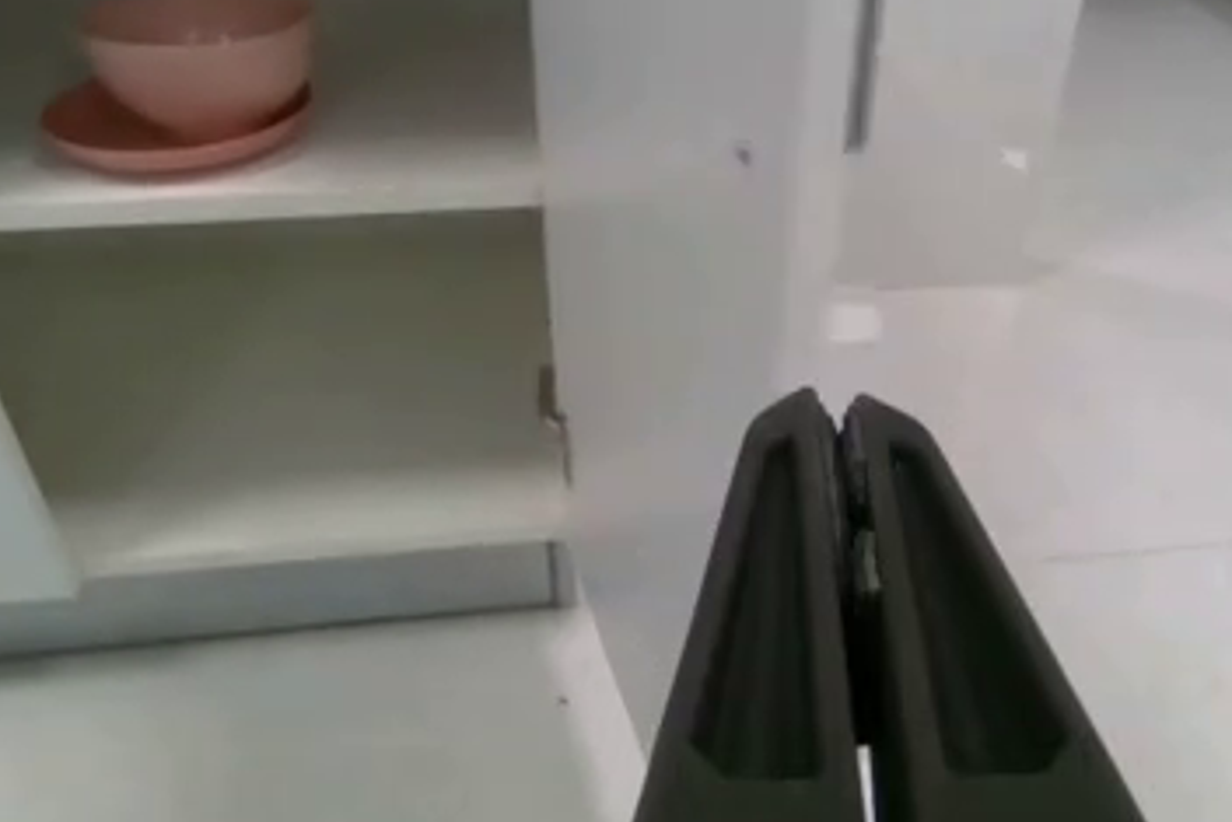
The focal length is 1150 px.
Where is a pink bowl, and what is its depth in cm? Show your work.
Position in the image: (197, 47)
Endpoints: (92, 61), (309, 61)
Apparent size = 309 − 92 = 217 px
Physical size ≈ 12.5 cm
Distance from the camera = focal length × physical size / apparent size = 1150 × 12.5 / 217 = 66.2 cm
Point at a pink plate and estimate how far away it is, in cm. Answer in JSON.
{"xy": [89, 124], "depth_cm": 72.3}
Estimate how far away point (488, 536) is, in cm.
88.5
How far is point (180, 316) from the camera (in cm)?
105.3
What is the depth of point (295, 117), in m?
0.727
